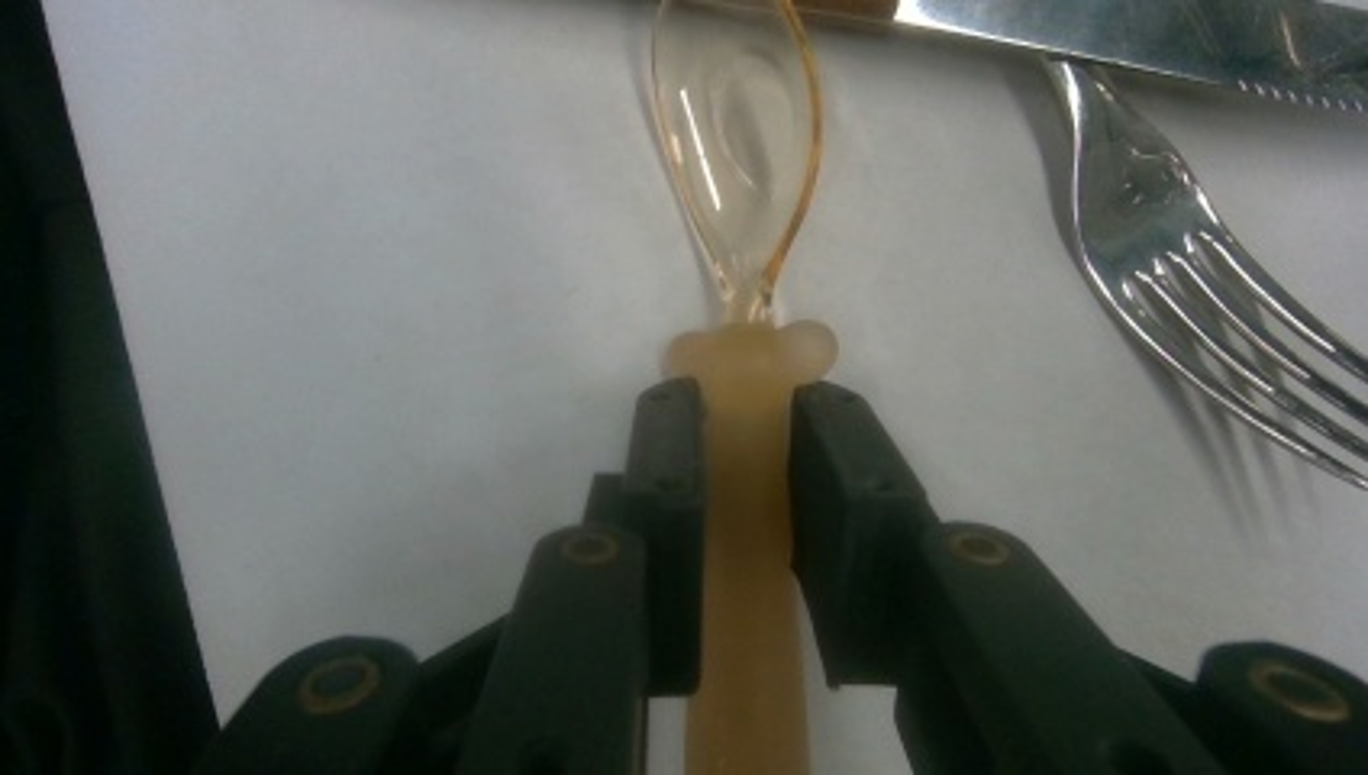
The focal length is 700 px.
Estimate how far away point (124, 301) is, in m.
0.11
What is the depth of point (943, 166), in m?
0.12
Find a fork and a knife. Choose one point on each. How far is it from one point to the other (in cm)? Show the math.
Fork: at (1179, 282), depth ≈ 11.4 cm
Knife: at (1279, 50), depth ≈ 10.5 cm
Offset in the image plane ≈ 3.5 cm
Depth offset = 11.4 - 10.5 = 0.9 cm
Straight-line distance = √(offset in the image plane² + depth offset²) = √(3.5² + 0.9²) = 3.6 cm
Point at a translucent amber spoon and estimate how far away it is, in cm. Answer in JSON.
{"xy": [737, 104], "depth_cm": 11.3}
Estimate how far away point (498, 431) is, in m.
0.11
